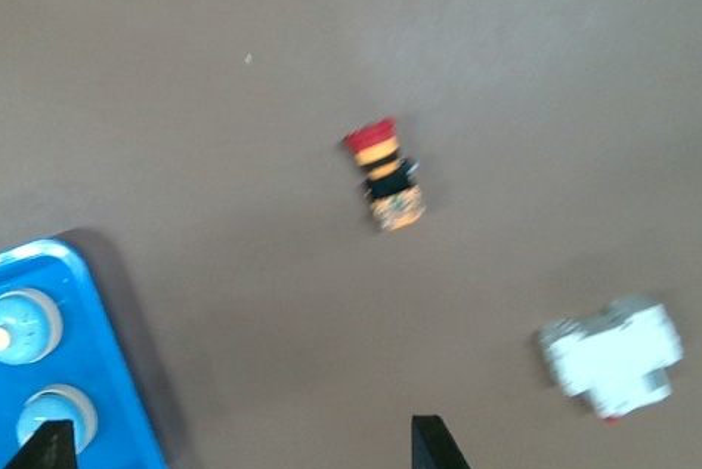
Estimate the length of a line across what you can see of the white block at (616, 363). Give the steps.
Real size ≈ 7.2 cm
Edges: (598, 311), (633, 410)
Apparent size = √((633 − 598)² + (410 − 311)²) = 105 px
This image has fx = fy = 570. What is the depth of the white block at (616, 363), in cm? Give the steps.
Distance = focal length × real size / apparent size = 570 × 7.2 / 105 = 39.1 cm
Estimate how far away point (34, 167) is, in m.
0.48
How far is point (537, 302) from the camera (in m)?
0.44
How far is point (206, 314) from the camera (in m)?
0.48
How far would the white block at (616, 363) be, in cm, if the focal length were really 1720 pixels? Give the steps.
Distance = focal length × real size / apparent size = 1720 × 7.2 / 105 = 117.9 cm
